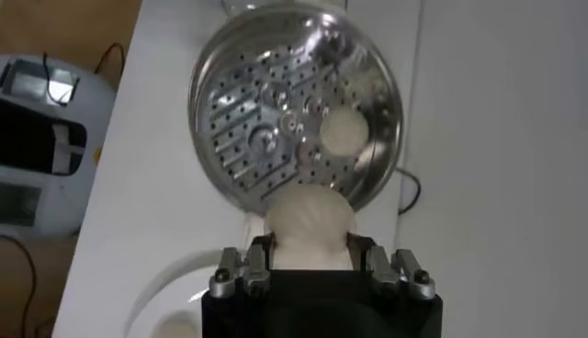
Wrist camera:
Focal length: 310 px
How far from the camera would you say the bun at (342, 129) is? Measure in m. Answer: 0.452 m
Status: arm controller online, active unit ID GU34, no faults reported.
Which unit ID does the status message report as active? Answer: The active unit ID is GU34.
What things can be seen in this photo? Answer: There is a round metal steamer tray, some pale round bun-like items, a white plate, a white table, a dark gripper, some cables, and a white and black machine on the left.
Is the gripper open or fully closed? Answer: The gripper is open, with its jaws apart around a pale rounded item.
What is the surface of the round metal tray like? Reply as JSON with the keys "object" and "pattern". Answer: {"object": "round metal tray", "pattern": "small holes in rows"}
